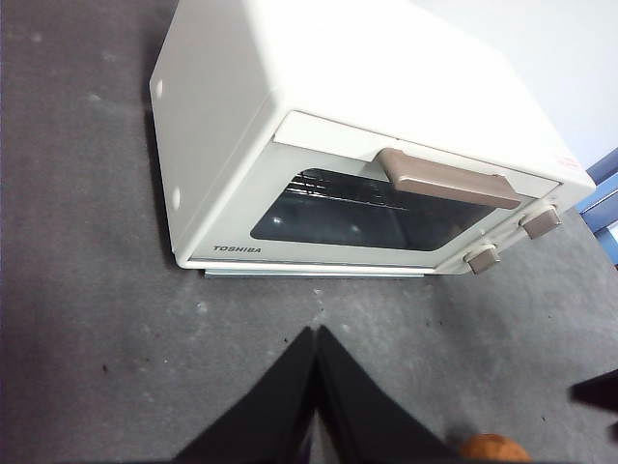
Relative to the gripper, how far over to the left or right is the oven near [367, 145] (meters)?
Right by 0.031 meters.
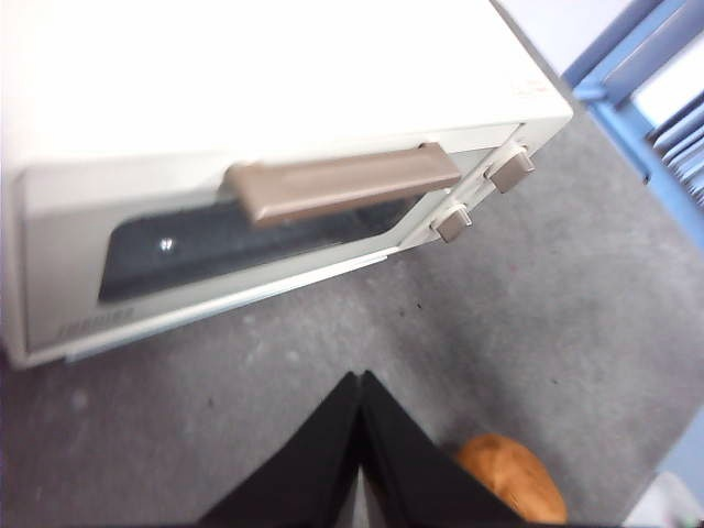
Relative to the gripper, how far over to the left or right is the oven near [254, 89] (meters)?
Left by 0.047 meters.
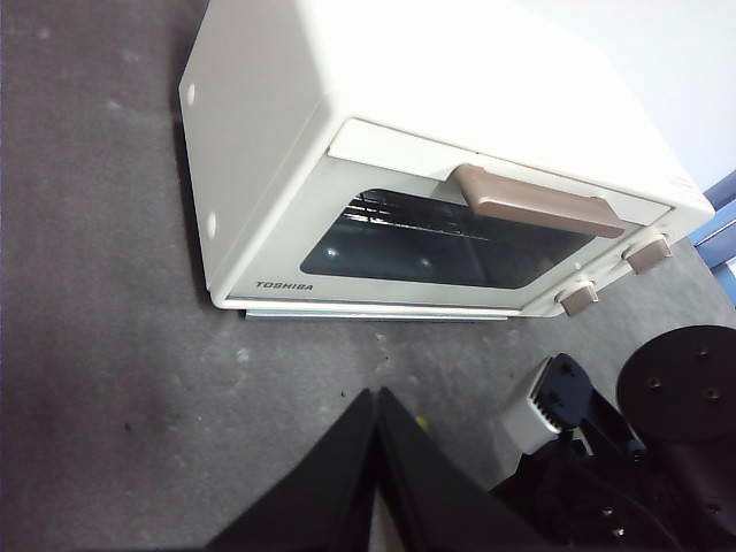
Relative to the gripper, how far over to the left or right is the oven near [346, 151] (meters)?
Left by 0.015 meters.
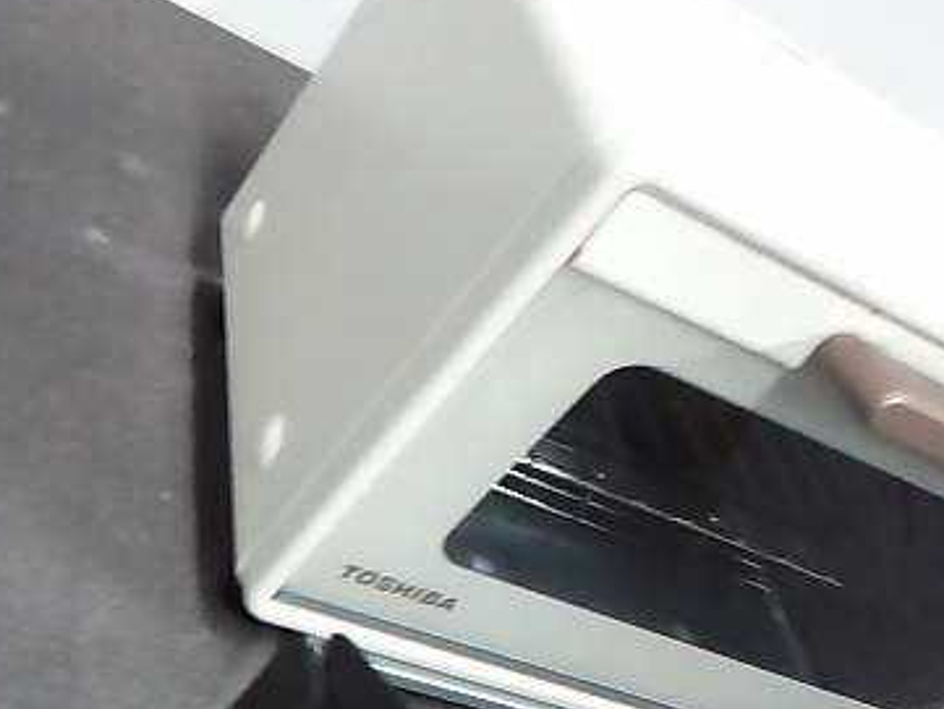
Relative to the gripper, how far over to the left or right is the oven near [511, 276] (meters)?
Right by 0.044 meters.
